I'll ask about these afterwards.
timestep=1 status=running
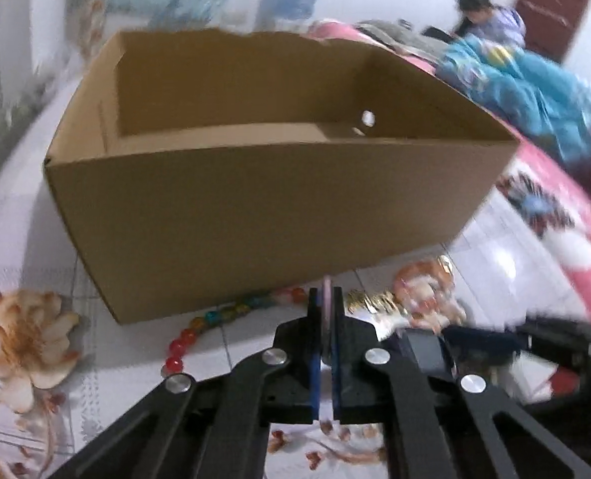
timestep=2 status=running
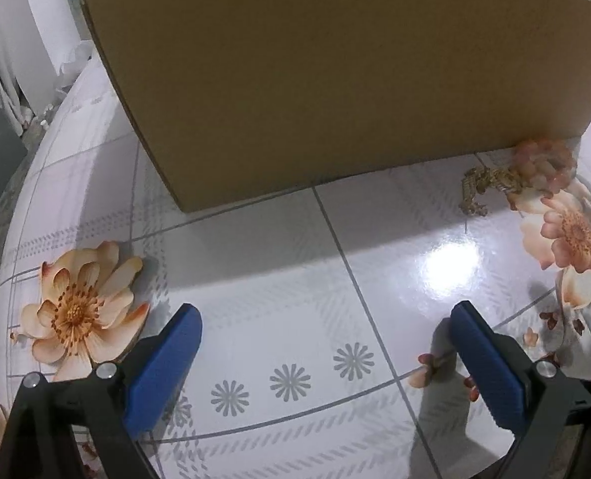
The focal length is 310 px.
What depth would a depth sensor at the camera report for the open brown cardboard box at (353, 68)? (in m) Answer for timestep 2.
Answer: About 0.10 m.
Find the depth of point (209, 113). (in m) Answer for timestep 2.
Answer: About 0.10 m.
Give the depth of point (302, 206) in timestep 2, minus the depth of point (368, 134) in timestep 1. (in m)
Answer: -0.22 m.
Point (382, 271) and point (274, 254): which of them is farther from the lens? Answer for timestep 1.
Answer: Point (382, 271).
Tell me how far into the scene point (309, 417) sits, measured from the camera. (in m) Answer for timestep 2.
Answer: About 0.10 m.
